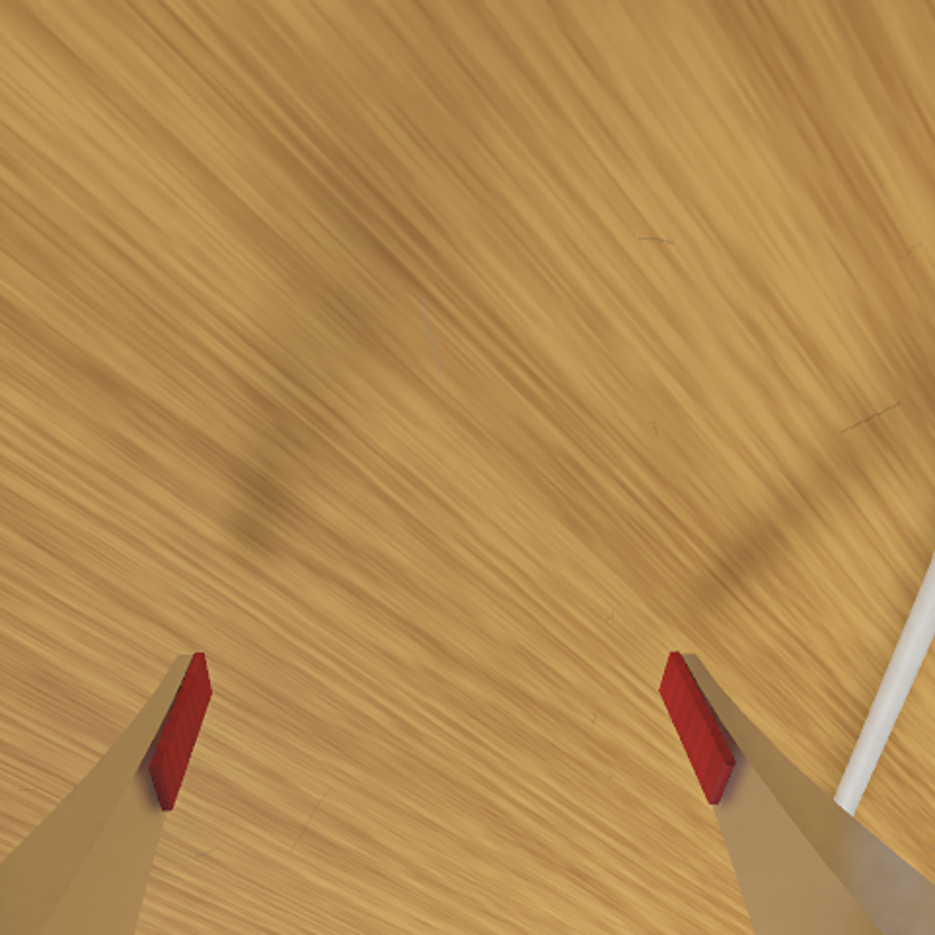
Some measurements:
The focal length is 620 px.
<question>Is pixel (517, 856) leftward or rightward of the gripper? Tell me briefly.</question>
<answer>Relative to my fingers, pixel (517, 856) is on my right.</answer>
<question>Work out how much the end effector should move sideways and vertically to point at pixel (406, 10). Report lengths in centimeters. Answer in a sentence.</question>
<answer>Aiming the tool tip at pixel (406, 10) without moving forward requires 0.5 centimeters to the left and 10.0 centimeters up.</answer>
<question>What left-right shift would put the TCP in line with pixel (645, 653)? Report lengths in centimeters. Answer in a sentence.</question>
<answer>Measured sideways from the fingers, the position of pixel (645, 653) is 4.2 centimeters to the right.</answer>
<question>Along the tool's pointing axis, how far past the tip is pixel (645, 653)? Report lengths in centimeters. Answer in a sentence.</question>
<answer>In the gripper's forward direction, the gap from the tips to pixel (645, 653) measures 0.8 centimeters.</answer>
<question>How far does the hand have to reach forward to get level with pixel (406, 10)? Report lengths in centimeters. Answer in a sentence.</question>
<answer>The remaining forward travel before the fingers are even with pixel (406, 10) is 0.8 centimeters.</answer>
